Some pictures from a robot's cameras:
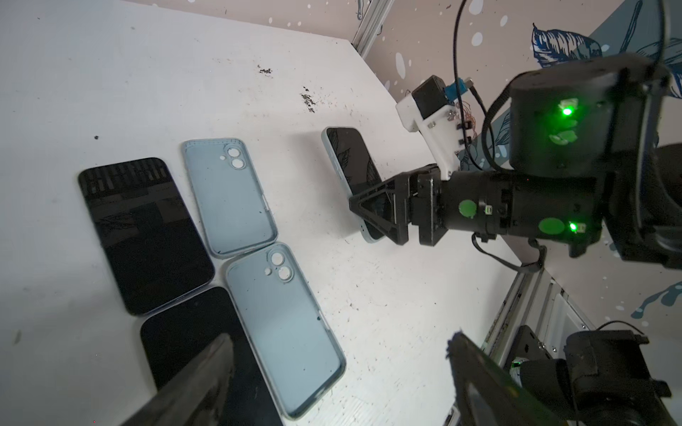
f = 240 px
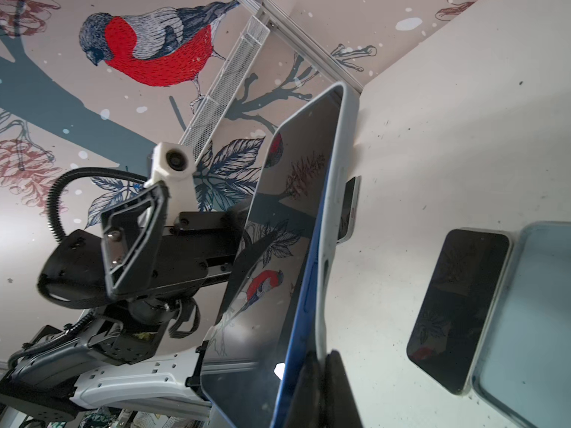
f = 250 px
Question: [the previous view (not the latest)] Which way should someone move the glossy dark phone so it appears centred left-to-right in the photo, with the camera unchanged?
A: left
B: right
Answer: B

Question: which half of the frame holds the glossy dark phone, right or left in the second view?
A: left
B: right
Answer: B

